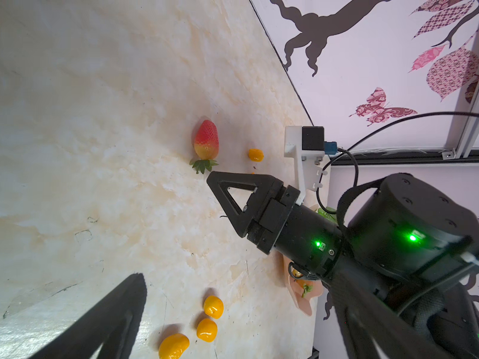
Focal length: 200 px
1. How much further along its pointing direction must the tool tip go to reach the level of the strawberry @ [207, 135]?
Close to 21 cm.
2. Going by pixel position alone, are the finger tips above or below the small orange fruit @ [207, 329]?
In the image, the finger tips are above the small orange fruit @ [207, 329].
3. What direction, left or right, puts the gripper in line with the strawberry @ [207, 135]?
It's left for the strawberry @ [207, 135].
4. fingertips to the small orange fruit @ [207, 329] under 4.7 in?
no
